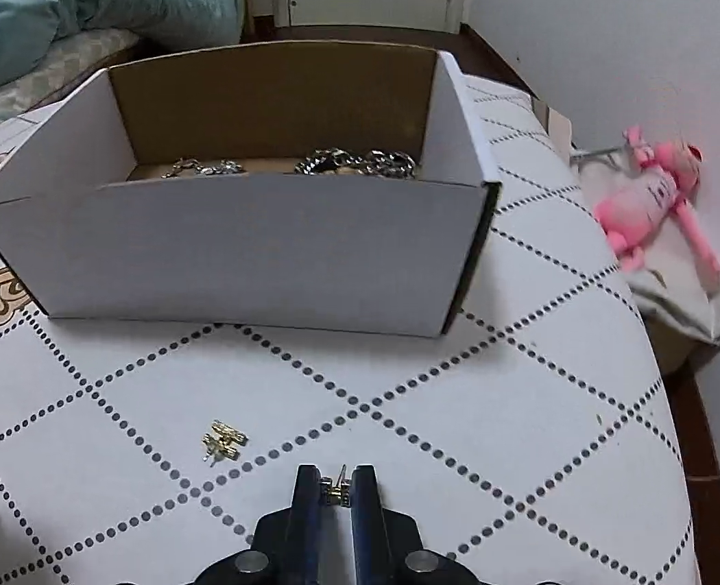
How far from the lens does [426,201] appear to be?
0.354ft

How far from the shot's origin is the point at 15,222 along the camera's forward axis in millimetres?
109

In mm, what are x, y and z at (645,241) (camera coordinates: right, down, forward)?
(485, -110, 602)

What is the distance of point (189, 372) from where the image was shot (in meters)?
0.143

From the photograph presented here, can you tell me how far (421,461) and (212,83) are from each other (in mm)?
199

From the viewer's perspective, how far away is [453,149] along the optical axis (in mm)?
146

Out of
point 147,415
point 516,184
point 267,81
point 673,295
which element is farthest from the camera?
point 673,295

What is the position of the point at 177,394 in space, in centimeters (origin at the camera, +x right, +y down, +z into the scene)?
(-6.5, 3.5, 13.7)

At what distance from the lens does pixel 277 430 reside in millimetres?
131

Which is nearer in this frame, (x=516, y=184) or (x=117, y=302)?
(x=117, y=302)

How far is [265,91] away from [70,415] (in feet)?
0.572

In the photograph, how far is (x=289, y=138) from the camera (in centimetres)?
21.8

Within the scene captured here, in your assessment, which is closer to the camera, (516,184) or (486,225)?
(486,225)

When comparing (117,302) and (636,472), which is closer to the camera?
(636,472)

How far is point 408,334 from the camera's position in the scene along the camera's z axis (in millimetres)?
156

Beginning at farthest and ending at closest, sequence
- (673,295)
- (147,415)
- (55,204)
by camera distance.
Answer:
(673,295) → (147,415) → (55,204)

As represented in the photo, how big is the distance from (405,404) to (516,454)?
0.139 ft

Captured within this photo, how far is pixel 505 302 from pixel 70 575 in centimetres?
19.5

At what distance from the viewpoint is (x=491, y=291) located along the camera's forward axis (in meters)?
0.174

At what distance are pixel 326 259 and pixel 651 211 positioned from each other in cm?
67.9

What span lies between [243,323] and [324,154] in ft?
0.363

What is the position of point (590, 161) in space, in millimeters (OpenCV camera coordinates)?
(435, -267, 695)

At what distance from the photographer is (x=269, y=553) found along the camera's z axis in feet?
0.240
